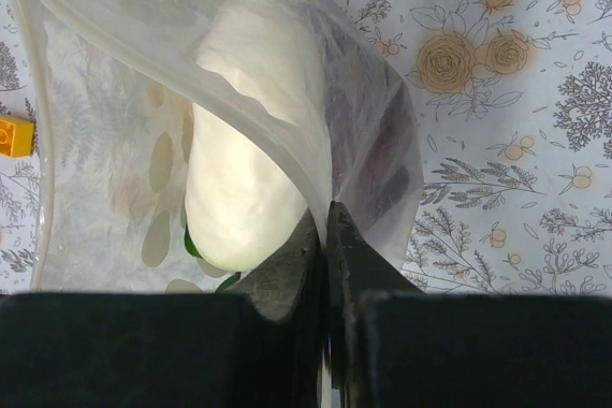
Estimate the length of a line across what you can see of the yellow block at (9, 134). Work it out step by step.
Actual size ≈ 3.8 cm
Endpoints: (8, 156), (11, 115)
Apparent size = √((11 − 8)² + (156 − 115)²) = 41 px
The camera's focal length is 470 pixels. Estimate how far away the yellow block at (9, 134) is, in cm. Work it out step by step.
Depth = focal length × actual size ÷ apparent size = 470 × 3.8 ÷ 41 = 43.6 cm
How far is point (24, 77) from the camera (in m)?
0.425
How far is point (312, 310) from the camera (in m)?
0.069
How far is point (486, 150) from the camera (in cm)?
32.4
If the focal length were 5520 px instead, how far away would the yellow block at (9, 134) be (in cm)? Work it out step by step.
Depth = focal length × actual size ÷ apparent size = 5520 × 3.8 ÷ 41 = 511.6 cm
